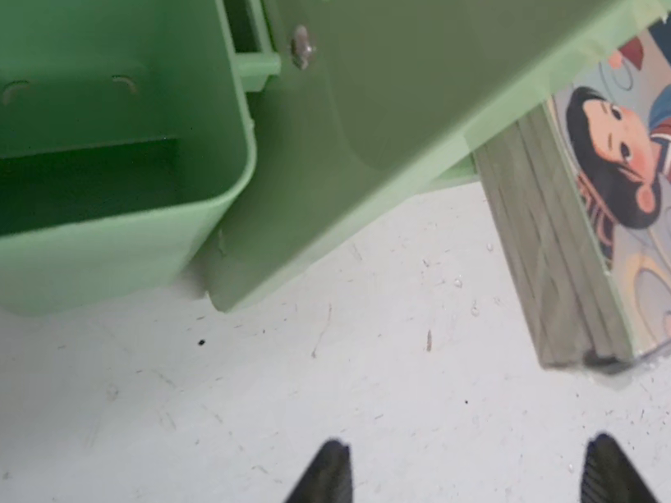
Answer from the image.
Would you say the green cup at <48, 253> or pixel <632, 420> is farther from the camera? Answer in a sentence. Between the green cup at <48, 253> and pixel <632, 420>, the object deeper in the scene is pixel <632, 420>.
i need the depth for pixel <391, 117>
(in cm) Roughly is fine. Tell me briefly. Pixel <391, 117> appears at a camera distance of 9 centimeters.
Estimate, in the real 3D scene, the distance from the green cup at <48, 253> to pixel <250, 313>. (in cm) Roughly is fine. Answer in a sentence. In the real scene, the green cup at <48, 253> and pixel <250, 313> are separated by 11 centimeters, point to point.
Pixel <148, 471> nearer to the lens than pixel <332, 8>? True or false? False.
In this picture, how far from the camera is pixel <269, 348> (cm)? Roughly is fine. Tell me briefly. The distance from the camera to pixel <269, 348> is 23 centimeters.
